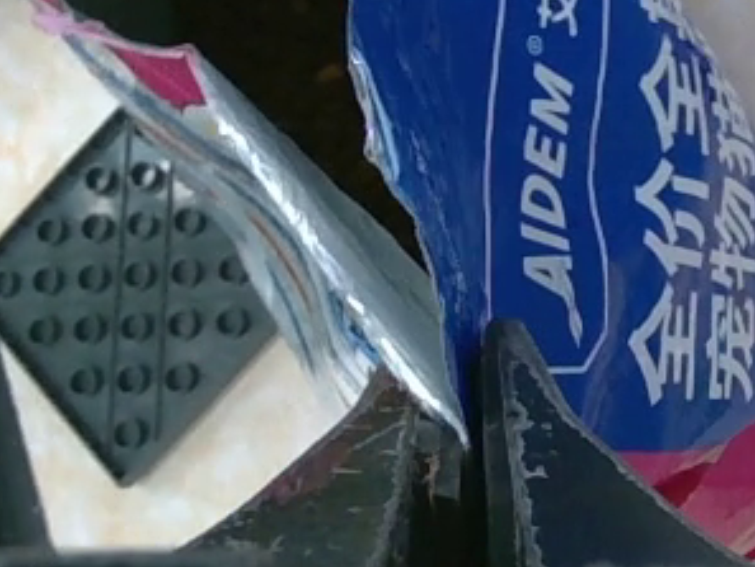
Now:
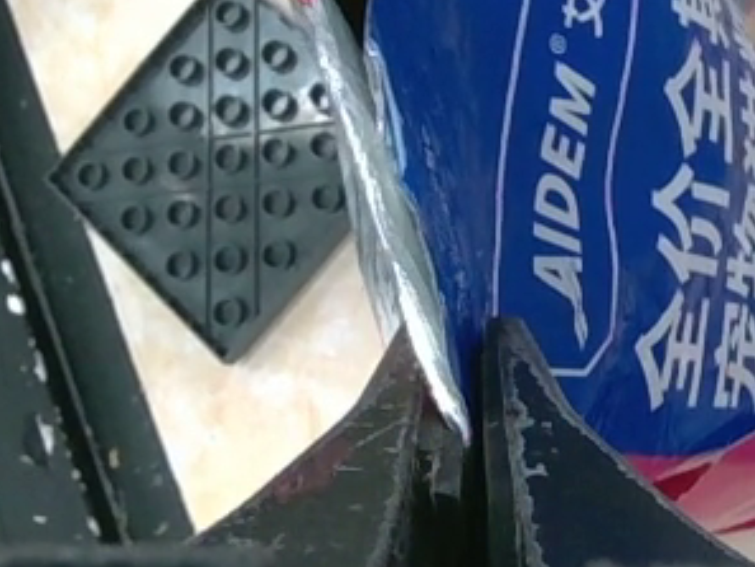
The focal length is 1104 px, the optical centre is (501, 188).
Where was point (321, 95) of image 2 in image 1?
[228, 220]
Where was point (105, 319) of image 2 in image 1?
[9, 428]
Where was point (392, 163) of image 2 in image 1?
moved
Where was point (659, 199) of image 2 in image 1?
moved
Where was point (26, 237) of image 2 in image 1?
out of view
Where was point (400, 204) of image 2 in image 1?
moved
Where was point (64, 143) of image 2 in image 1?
out of view
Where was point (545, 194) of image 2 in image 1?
moved
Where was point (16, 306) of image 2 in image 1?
out of view
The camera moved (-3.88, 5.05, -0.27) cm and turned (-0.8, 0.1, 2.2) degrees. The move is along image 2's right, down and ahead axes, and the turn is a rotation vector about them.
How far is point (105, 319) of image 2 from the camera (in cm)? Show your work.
Same point in image 1: (9, 428)
Lens distortion: small
Without the rotation = (9, 428) rotated by (0.8, -0.1, -2.2) degrees = (17, 431)
Disparity in y = 431 − 319 = 112 px
Pixels from centre = 431 − 188 = 243 px
Depth = (focal length × move down − pixels from centre × move ahead) / disparity = (1104 × 5.05 − 243 × (-0.27)) / 112 = (5575.2 − (-65.61)) / 112 = 5640.81 / 112 = 50.4 cm
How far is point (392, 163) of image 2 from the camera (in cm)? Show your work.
Same point in image 1: it moved, so can't triangulate
Depth by eye ≈ 12.1 cm
